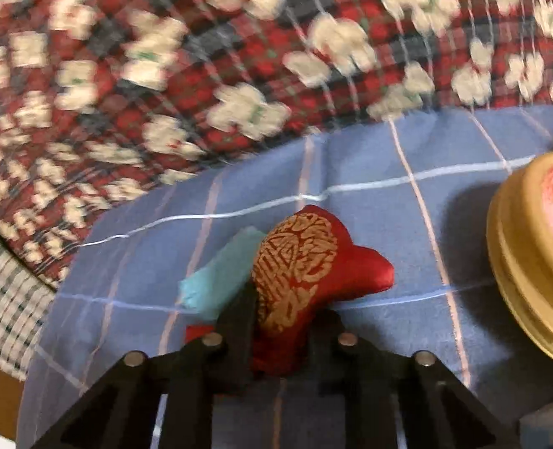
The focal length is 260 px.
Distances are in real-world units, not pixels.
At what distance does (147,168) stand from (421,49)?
1.138 feet

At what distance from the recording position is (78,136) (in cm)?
24.9

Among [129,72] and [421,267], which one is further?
[129,72]

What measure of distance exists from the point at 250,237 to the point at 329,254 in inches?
3.66

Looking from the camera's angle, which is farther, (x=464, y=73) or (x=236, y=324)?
(x=464, y=73)

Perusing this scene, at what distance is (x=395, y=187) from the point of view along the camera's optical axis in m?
0.17

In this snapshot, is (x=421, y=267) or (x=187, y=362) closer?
(x=187, y=362)

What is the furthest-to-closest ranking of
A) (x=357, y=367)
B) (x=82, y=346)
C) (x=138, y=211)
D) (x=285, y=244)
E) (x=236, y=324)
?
1. (x=138, y=211)
2. (x=82, y=346)
3. (x=285, y=244)
4. (x=236, y=324)
5. (x=357, y=367)

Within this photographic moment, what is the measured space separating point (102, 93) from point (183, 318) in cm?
24.2

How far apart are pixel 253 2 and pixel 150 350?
0.28 m

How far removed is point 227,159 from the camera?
0.935 feet

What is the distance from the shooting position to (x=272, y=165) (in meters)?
0.25

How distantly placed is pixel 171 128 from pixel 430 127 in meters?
0.27

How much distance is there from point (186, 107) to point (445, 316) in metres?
0.27

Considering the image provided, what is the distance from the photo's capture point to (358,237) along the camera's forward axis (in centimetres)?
15.9

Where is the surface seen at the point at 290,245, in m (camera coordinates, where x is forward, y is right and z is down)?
(0.108, 0.006, 0.009)

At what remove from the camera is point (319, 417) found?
9.5cm

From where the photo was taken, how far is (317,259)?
0.309ft

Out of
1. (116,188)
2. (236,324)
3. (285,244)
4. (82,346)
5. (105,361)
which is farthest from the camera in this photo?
(116,188)

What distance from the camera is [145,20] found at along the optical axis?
150mm

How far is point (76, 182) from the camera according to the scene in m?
0.35

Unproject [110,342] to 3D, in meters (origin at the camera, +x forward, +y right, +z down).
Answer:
(0.174, -0.145, 0.103)

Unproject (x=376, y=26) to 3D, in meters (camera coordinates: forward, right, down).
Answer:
(0.156, 0.084, -0.166)
